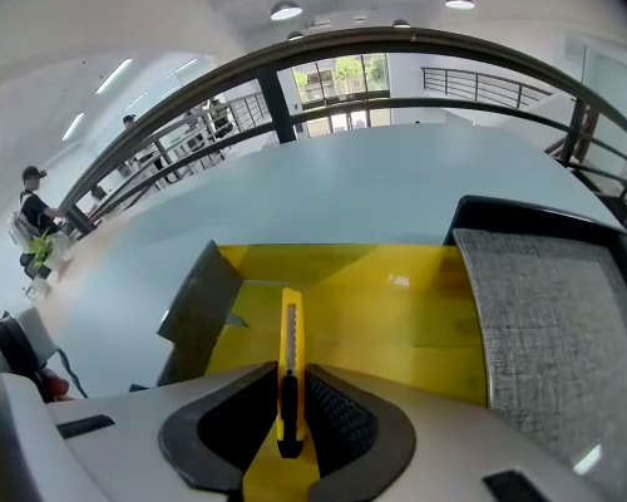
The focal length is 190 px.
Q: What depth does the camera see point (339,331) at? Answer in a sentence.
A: It's 11.9cm away.
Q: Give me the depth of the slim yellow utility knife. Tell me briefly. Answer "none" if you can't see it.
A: Estimated at 10.0cm.
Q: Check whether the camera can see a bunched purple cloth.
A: no
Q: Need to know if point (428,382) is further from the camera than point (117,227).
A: no
